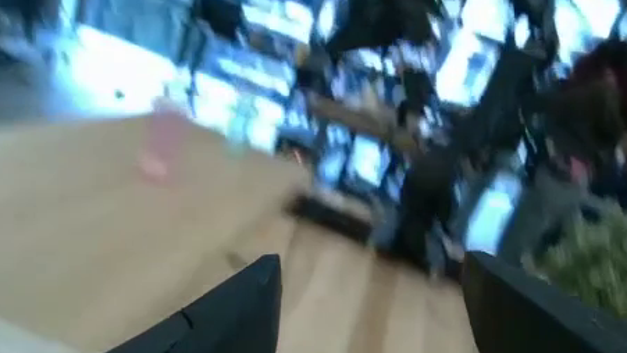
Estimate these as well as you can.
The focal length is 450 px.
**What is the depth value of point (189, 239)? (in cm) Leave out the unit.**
27.3

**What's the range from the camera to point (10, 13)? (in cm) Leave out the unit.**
362.7

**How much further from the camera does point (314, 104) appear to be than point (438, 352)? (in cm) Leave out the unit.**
150.4

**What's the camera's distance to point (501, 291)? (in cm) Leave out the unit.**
8.4

